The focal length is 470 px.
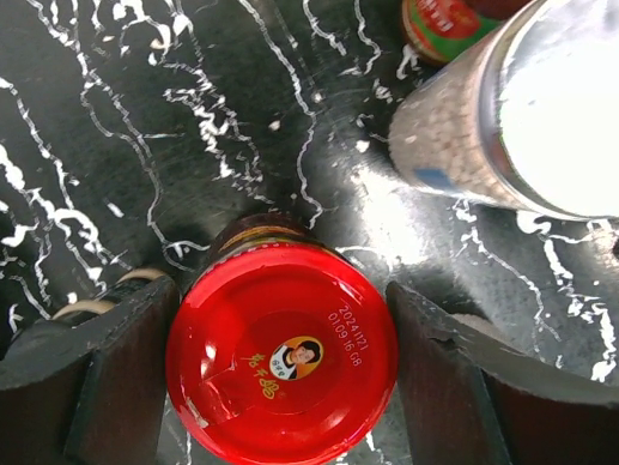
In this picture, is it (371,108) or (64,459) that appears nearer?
(64,459)

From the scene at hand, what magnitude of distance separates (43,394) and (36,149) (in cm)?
23.6

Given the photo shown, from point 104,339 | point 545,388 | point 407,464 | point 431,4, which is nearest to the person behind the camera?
point 545,388

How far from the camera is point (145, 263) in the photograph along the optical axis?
0.869 feet

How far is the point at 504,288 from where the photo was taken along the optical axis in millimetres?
266

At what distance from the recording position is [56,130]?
0.255m

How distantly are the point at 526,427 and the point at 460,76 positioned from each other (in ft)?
0.338

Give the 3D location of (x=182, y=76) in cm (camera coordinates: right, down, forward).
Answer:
(-6.9, -8.5, 25.0)

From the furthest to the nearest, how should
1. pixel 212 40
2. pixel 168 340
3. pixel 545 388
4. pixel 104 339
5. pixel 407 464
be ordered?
pixel 407 464, pixel 212 40, pixel 168 340, pixel 104 339, pixel 545 388

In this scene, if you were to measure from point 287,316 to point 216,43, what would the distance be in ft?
0.596

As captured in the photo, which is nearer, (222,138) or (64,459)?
(64,459)

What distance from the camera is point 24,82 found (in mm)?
251

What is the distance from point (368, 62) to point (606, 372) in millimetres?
222

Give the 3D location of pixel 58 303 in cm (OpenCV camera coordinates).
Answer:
(-14.8, 4.2, 26.9)

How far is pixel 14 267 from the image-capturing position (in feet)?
0.872

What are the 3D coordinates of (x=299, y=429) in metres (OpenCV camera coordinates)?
(-0.003, 0.052, 0.124)

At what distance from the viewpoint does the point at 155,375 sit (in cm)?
11.7

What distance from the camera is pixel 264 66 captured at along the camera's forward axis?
249mm

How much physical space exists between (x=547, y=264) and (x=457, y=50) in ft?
0.433

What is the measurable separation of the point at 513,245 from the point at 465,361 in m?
0.194

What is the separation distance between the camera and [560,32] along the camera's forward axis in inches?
4.11

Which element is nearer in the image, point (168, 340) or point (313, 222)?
point (168, 340)

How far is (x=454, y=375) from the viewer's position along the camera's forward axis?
93 millimetres
